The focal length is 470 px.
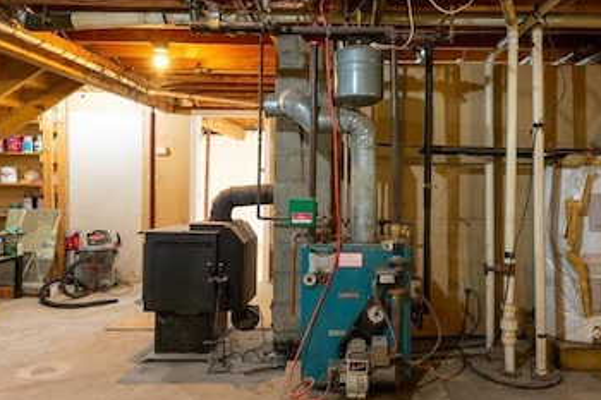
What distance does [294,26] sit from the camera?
8.66 feet

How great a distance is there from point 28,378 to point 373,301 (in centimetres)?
212

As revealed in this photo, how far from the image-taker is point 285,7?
2709 millimetres

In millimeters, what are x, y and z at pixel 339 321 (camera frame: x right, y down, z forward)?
(220, 641, 2508)

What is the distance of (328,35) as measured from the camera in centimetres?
258

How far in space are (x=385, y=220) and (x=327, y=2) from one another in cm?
147

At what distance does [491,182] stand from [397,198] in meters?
0.69

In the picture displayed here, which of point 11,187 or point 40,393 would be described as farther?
point 11,187

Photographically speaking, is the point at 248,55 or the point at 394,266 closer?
the point at 394,266

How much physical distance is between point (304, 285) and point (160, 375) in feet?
3.85

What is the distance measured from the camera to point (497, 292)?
3.23 meters

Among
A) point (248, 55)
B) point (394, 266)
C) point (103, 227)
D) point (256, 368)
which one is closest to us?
point (394, 266)

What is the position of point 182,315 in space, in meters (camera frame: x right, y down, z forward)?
(-0.75, 0.76, 3.30)

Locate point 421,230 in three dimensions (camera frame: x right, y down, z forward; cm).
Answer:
(90, 22, 337)

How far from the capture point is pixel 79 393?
2821 mm

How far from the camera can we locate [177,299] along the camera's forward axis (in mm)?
3236

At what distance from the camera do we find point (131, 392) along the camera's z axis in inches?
111

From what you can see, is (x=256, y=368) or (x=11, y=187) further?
(x=11, y=187)

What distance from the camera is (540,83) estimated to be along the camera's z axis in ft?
8.74

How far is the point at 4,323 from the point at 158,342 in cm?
174

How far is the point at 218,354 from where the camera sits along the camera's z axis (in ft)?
10.6

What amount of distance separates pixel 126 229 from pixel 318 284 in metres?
3.94

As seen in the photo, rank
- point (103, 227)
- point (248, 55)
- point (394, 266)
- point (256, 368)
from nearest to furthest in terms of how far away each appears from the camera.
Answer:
point (394, 266) → point (256, 368) → point (248, 55) → point (103, 227)
